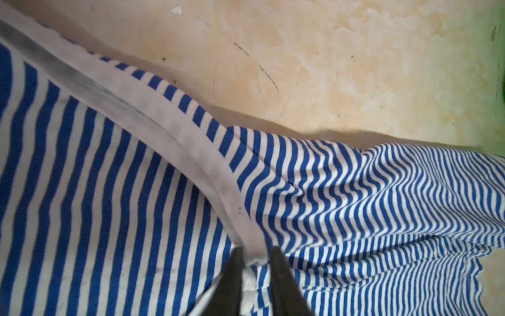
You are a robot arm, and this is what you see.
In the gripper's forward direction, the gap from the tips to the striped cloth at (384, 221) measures sixty-seven millimetres.
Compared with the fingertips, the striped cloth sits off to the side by one hundred thirty millimetres right.
